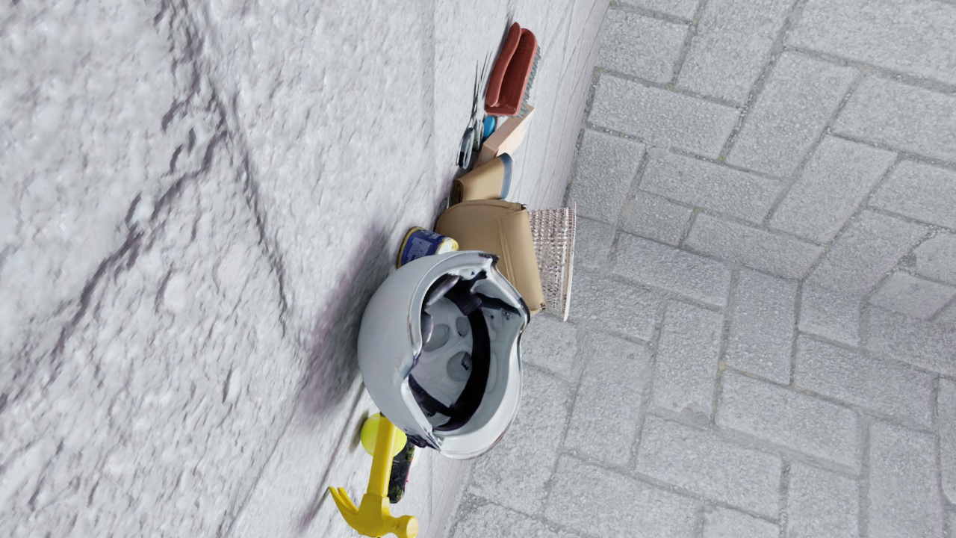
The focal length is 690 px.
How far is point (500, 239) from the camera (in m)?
0.995
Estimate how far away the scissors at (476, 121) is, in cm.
103.2
